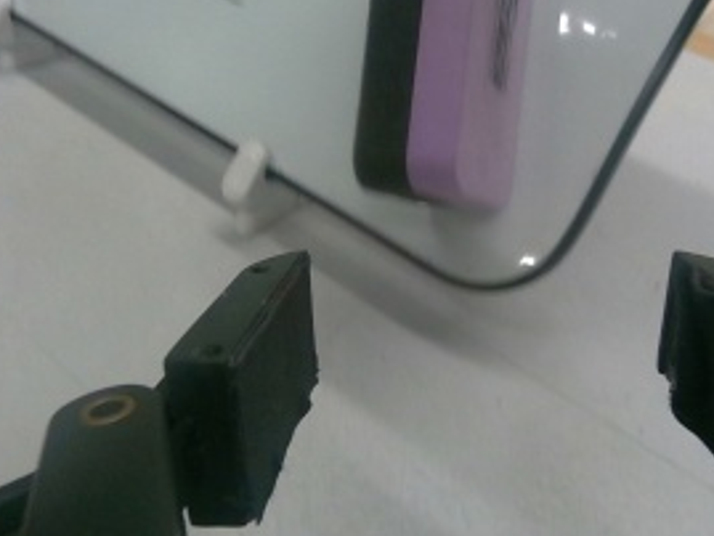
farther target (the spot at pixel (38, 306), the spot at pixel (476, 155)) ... The spot at pixel (38, 306)
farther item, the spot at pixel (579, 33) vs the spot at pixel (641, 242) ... The spot at pixel (641, 242)
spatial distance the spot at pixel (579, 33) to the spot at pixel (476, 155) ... 58 millimetres
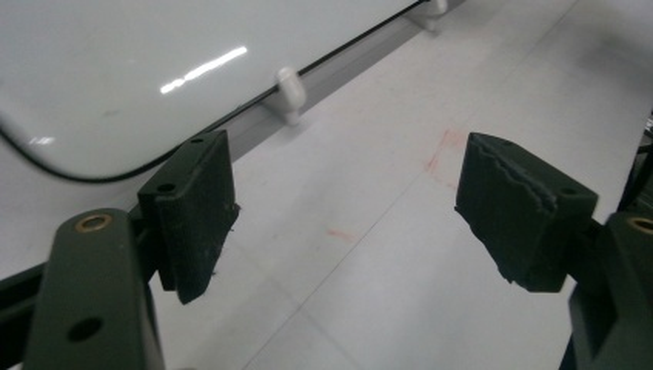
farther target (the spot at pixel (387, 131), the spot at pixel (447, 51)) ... The spot at pixel (447, 51)
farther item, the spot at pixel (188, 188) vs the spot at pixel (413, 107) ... The spot at pixel (413, 107)
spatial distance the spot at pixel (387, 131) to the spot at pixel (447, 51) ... 115 millimetres
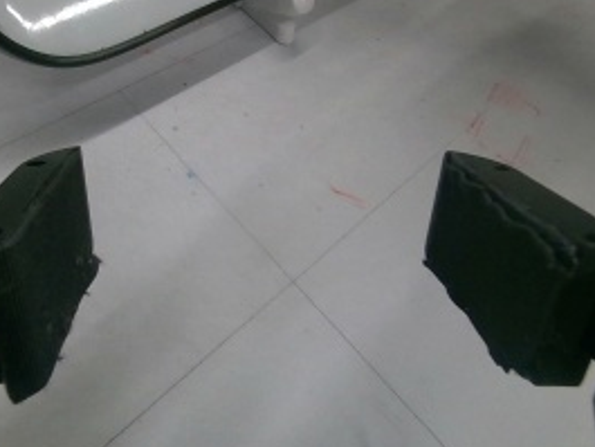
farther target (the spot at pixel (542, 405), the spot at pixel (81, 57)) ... The spot at pixel (542, 405)
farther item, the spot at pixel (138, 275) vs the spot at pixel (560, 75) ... The spot at pixel (560, 75)
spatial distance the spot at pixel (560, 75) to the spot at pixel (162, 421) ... 253 millimetres
